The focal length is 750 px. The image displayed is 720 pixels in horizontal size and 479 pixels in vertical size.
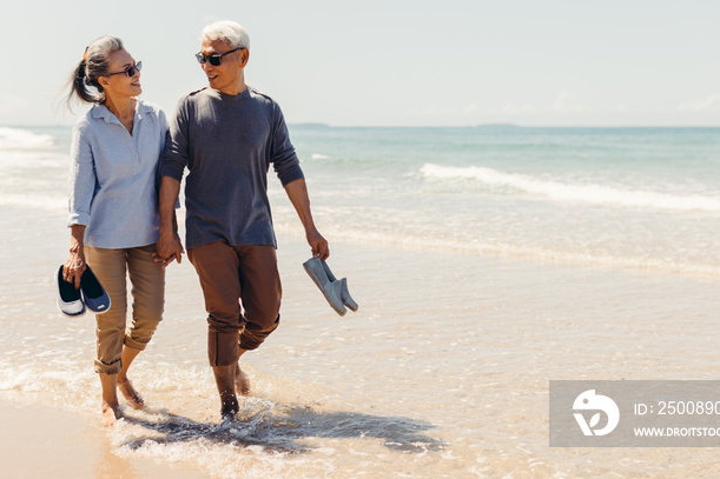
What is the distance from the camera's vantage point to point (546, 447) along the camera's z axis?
3.71 meters

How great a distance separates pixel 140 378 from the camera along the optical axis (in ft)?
15.8

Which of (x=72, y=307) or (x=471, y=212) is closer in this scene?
(x=72, y=307)

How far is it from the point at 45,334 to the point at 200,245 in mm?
2603

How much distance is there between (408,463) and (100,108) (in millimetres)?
2342

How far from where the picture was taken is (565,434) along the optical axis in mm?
3872

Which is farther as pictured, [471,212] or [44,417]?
[471,212]

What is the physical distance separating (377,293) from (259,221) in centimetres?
339

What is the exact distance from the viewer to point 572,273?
8131mm

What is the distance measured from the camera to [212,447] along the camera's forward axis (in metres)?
3.73

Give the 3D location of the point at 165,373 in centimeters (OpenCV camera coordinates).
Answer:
(-126, 87, 489)

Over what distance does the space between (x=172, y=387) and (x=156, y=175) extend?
142 centimetres

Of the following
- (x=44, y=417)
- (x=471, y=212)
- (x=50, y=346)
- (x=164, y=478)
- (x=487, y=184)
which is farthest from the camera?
(x=487, y=184)

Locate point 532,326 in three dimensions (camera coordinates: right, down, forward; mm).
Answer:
(1358, 688, 5942)

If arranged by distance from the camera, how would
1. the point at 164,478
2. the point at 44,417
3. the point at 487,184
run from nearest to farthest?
the point at 164,478, the point at 44,417, the point at 487,184

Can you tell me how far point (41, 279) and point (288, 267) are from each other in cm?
254

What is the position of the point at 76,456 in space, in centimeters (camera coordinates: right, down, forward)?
(-138, 105, 366)

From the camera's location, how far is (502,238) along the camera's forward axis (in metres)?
10.6

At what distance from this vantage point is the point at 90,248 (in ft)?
12.9

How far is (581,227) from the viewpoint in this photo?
38.4ft

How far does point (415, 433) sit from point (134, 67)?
2.38 m

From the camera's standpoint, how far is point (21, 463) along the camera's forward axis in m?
3.58
